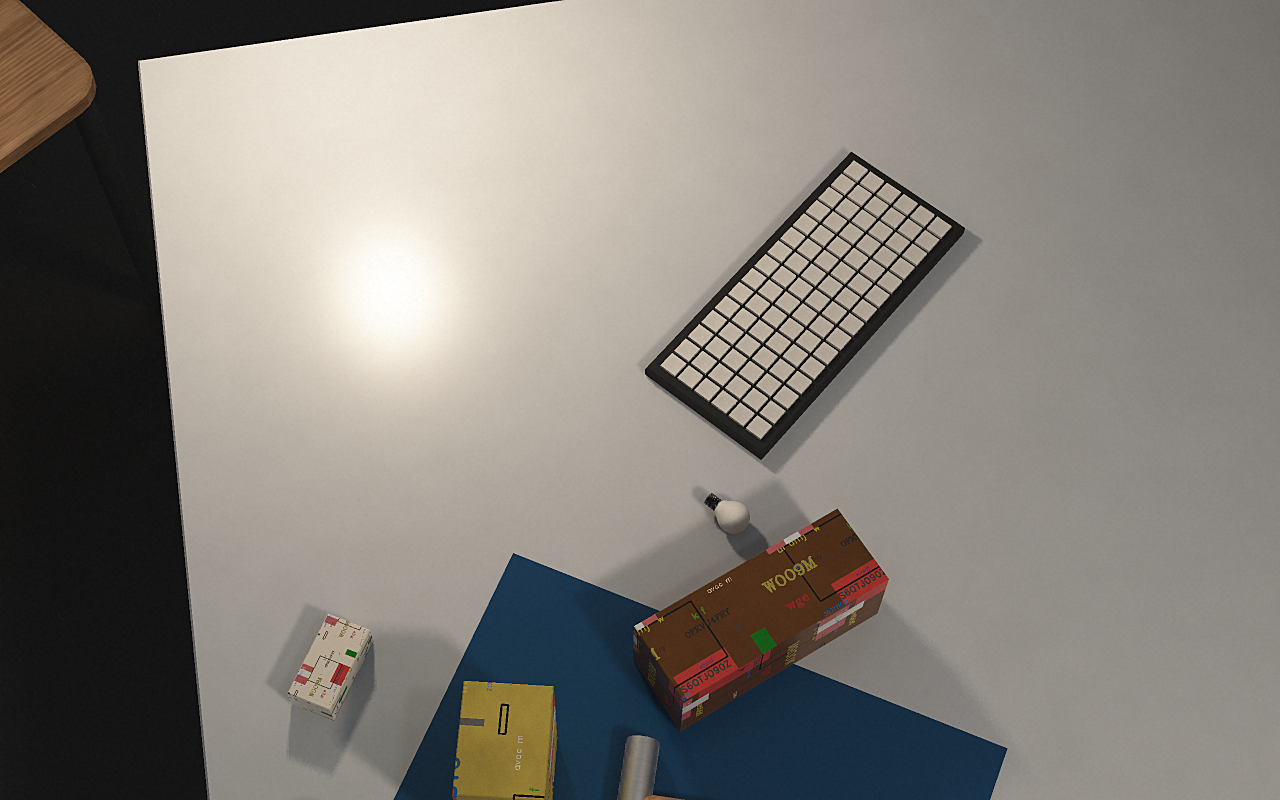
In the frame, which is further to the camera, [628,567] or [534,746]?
[628,567]

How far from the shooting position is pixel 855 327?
1.746 m

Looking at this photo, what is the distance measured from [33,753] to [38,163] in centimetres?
81.6

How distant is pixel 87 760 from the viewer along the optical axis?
7.391ft

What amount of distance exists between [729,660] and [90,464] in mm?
1165

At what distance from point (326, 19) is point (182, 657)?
0.942 meters

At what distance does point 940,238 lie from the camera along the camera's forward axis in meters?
1.793

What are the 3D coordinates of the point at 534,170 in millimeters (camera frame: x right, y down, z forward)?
(-98, -213, 1838)

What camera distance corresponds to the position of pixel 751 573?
5.155ft

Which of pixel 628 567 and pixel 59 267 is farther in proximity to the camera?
pixel 59 267

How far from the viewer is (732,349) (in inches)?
68.25

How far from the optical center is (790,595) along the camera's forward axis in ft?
5.128

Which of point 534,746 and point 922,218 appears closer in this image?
point 534,746

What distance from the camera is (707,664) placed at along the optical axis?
153.5 centimetres

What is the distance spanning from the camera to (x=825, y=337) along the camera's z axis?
1.744 meters

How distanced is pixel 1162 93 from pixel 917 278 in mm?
332

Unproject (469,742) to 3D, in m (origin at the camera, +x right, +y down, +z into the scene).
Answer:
(-0.125, 0.252, 1.453)
